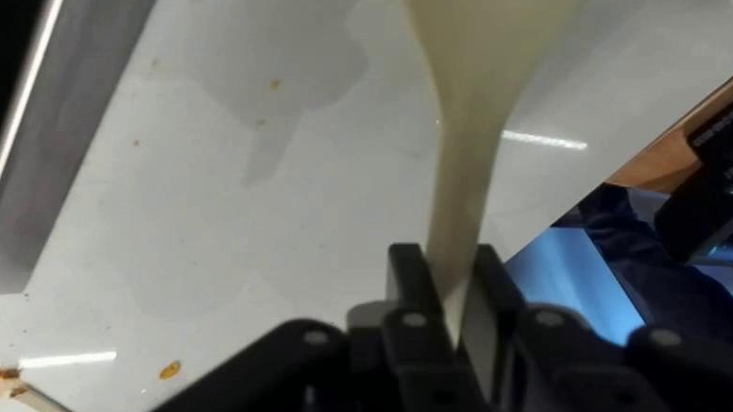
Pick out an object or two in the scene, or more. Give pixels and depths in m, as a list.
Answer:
- white spoon [476,73]: 0.142 m
- trash chute [82,63]: 0.132 m
- counter [232,252]: 0.214 m

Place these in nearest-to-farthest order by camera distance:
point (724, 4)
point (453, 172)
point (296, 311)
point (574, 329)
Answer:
1. point (574, 329)
2. point (453, 172)
3. point (724, 4)
4. point (296, 311)

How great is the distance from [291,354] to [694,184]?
0.382 m

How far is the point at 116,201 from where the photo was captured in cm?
17.1

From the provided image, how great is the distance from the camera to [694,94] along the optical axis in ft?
0.804

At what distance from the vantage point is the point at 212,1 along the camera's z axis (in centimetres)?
13.4

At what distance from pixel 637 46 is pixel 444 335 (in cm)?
12.5

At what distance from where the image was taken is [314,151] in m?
0.187

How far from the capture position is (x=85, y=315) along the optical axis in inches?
8.29

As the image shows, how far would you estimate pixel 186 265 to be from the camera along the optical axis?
210 mm

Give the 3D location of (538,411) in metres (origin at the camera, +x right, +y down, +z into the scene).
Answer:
(0.028, 0.034, 0.117)

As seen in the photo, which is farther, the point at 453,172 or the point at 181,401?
the point at 453,172

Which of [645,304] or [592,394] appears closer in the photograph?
[592,394]

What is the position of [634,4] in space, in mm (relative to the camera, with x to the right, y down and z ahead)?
(70, -53, 189)

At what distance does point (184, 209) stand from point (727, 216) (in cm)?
35.1

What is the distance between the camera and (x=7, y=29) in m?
0.124

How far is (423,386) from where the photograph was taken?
0.100 m

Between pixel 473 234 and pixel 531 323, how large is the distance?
2.9cm
